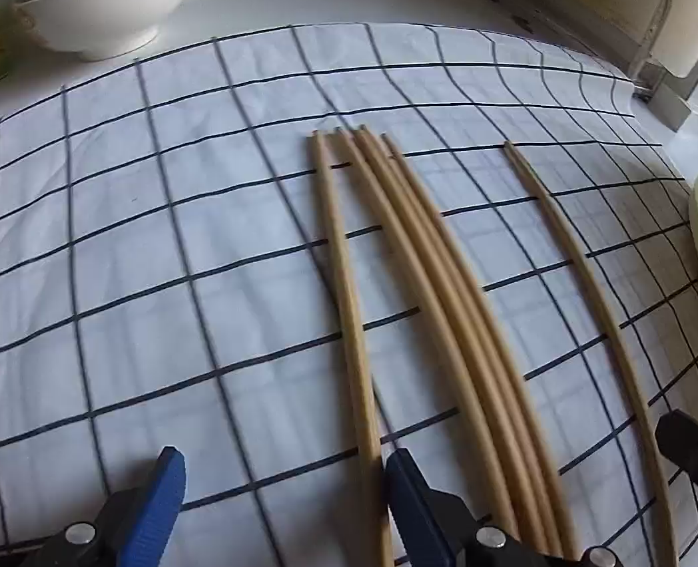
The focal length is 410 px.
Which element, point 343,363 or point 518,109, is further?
point 518,109

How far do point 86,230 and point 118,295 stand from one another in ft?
0.133

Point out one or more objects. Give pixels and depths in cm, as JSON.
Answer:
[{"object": "stray chopstick", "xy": [352, 333], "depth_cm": 14.0}]

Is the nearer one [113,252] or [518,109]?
[113,252]

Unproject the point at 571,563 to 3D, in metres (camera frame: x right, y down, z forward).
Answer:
(0.054, 0.059, 0.066)

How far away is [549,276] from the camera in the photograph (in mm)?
173

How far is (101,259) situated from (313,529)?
130 mm

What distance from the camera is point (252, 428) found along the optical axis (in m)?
0.119

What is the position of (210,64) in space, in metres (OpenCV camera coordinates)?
(-0.073, -0.131, 0.204)

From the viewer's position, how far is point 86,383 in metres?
0.117

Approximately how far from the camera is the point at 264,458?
115 mm

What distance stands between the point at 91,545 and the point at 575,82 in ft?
1.322

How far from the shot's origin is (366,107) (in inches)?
8.44

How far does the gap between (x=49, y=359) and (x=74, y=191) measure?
86 millimetres

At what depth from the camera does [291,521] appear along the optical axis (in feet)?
0.349

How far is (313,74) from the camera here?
0.722 ft

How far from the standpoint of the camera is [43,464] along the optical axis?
0.099 metres
